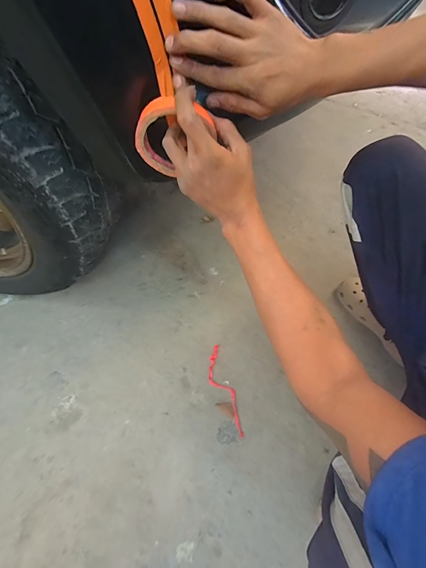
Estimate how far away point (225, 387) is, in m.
0.653
